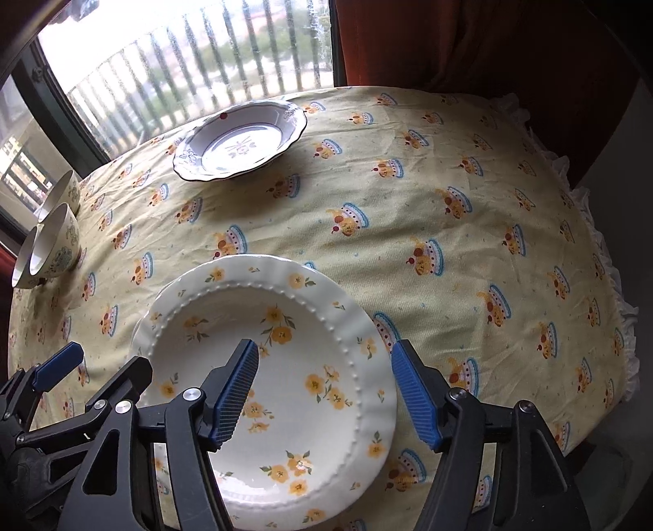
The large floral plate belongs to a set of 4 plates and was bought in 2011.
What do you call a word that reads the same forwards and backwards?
A palindrome
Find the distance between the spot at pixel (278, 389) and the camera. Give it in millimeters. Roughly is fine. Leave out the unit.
166
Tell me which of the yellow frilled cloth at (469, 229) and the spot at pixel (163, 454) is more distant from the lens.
yellow frilled cloth at (469, 229)
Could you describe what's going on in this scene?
A black gripper with blue pads reaches over a table covered with a patterned, pale yellow cloth. A large floral plate sits in front of it, with a smaller dark-rimmed dish and a few cups or bowls farther back. Behind the table there is a window with railings outside and a reddish-brown curtain.
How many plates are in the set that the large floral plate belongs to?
The large floral plate belongs to a set of 4 plates.
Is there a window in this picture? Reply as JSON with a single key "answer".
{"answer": "yes"}
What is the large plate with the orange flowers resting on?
A patterned yellow tablecloth
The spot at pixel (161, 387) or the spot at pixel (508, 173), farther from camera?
spot at pixel (508, 173)
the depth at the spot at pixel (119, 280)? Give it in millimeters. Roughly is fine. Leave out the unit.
230
